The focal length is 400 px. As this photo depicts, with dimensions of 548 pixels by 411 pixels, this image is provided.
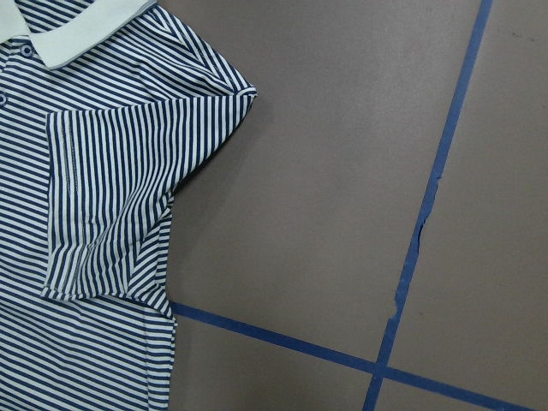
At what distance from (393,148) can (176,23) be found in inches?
8.77

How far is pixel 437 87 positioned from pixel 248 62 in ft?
0.565

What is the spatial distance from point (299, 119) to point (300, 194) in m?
0.068

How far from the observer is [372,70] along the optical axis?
358mm

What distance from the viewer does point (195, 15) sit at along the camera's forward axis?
0.362 m

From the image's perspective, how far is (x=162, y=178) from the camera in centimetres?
33.2

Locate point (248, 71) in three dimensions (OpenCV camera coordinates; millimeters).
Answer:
(-24, -120, 359)

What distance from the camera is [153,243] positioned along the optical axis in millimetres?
334

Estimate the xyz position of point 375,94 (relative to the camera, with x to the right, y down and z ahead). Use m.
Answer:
(0.090, -0.099, 0.357)

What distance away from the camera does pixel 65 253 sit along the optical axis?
341 mm

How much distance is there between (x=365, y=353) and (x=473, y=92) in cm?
25.2

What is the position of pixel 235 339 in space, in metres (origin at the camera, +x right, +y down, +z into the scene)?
(-0.034, 0.117, 0.344)

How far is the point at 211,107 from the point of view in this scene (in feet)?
1.135

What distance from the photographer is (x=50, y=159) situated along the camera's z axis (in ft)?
1.146

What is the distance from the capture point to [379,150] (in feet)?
1.160

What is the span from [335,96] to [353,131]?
0.117ft

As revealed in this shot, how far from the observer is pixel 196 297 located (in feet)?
1.134

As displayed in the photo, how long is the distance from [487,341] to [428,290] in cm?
6.7
